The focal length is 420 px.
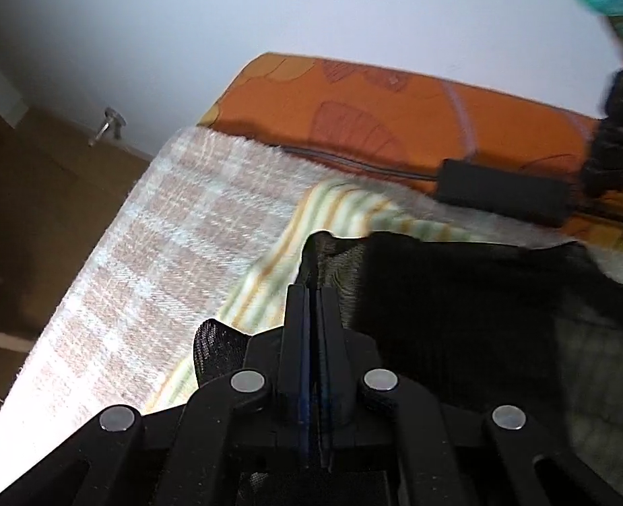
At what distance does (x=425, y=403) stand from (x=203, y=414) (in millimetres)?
42

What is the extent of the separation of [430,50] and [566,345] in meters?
0.185

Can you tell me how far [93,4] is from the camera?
36.6cm

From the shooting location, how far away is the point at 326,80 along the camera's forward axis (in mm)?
272

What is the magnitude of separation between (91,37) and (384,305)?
525 mm

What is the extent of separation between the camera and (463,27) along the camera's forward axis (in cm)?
19.8

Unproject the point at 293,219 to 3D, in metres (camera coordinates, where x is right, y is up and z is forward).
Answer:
(-0.009, 0.017, 0.213)

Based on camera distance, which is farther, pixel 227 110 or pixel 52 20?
pixel 52 20

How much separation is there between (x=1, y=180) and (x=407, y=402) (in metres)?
1.366

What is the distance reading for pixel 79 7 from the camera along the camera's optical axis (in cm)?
38.6

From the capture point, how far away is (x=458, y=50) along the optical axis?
0.706 feet

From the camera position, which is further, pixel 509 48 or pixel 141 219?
pixel 141 219

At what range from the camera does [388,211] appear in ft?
0.638

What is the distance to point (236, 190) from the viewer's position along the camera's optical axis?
241 mm

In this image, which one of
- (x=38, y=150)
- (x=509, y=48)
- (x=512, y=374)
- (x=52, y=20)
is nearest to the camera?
(x=512, y=374)

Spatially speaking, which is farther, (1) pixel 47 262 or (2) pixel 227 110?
(1) pixel 47 262

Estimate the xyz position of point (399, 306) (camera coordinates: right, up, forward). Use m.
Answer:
(0.037, -0.023, 0.171)

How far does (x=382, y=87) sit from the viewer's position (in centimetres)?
25.5

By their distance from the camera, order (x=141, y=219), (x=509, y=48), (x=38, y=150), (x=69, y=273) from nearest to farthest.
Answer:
(x=509, y=48) → (x=141, y=219) → (x=69, y=273) → (x=38, y=150)

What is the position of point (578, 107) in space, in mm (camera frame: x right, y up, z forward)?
(158, 80, 198)

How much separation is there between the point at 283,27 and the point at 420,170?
154mm

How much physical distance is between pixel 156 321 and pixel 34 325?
2.470ft

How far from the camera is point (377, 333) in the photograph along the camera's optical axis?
168 mm
